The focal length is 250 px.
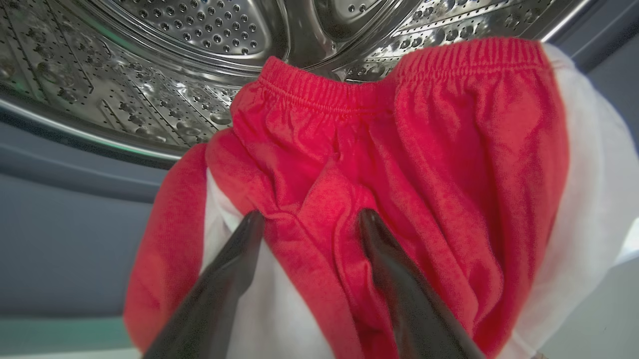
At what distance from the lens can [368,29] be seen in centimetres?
32.8

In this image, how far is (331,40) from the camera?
0.344m

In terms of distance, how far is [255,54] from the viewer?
1.161 ft

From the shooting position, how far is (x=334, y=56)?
0.353 m

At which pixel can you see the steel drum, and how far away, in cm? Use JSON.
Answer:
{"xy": [175, 30], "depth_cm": 30.2}

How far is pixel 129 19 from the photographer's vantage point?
271 mm

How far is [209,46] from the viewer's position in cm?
32.8

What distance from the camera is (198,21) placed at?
0.307 meters

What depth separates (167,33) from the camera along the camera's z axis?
0.299 metres
